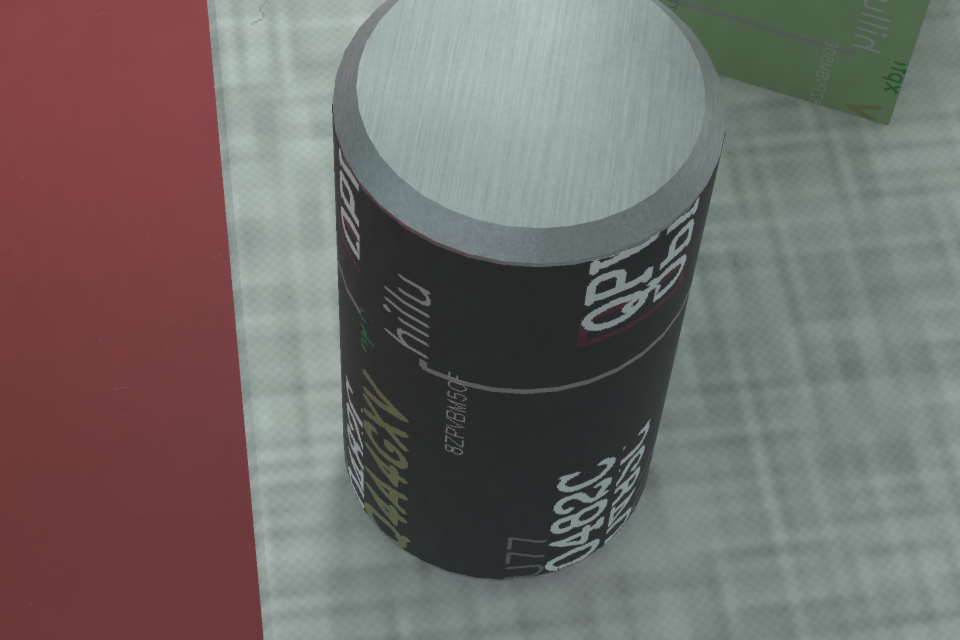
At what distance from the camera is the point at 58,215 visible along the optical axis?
133.7 centimetres

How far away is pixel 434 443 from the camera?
1.214 feet

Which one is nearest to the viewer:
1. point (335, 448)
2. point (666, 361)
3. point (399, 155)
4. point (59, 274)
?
point (399, 155)

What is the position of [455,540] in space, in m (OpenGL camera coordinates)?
(-0.005, -0.044, -0.399)

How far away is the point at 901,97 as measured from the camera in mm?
493

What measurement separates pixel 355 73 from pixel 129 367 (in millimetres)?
966

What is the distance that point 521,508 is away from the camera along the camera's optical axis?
0.39m

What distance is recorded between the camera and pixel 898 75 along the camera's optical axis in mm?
472

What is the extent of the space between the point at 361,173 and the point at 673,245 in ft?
0.17

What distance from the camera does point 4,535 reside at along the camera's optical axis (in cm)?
120.4

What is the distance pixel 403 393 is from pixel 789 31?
16.3 cm

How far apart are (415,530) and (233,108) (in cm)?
13.1

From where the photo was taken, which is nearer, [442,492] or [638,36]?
[638,36]

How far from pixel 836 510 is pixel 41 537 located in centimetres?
85.3

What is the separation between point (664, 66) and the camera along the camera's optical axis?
335 millimetres

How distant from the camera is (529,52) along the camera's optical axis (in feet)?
1.10

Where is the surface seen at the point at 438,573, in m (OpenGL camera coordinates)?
(-0.009, -0.053, -0.416)

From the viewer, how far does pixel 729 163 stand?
18.86 inches

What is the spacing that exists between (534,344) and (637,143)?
1.51 inches

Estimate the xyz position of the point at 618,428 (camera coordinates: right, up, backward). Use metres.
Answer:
(0.026, -0.020, -0.373)

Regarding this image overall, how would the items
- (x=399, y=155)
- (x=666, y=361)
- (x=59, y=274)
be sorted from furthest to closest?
1. (x=59, y=274)
2. (x=666, y=361)
3. (x=399, y=155)

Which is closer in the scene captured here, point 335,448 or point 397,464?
point 397,464

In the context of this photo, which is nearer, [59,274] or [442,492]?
[442,492]
